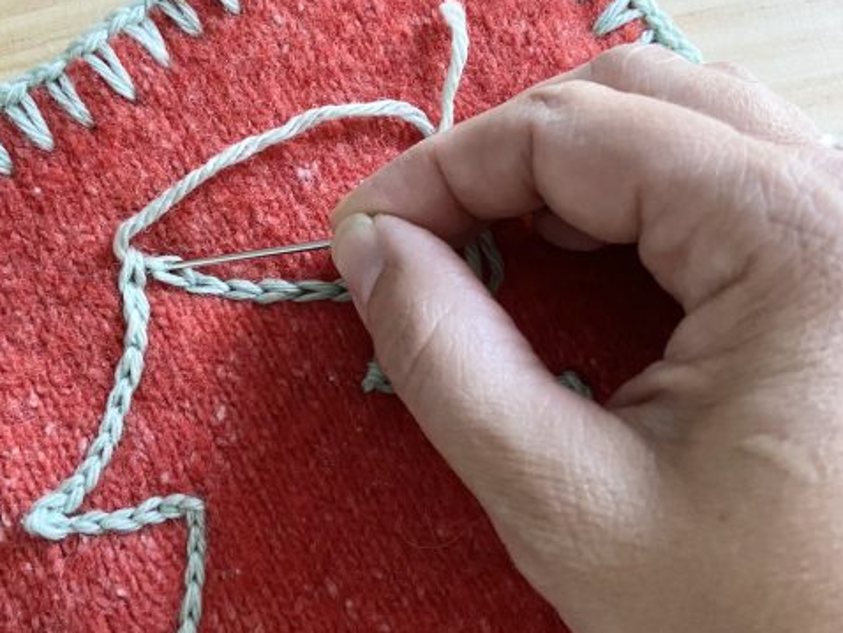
In the real scene, the surface at (371, 238) and the metal sewing needle at (253, 254) are separated by 27 mm, point to point.
The camera sees the surface at (570, 429) at a depth of 264 mm.
By my estimate, the metal sewing needle is 306 mm from the camera.
The depth of the surface at (803, 367) is 258 mm.
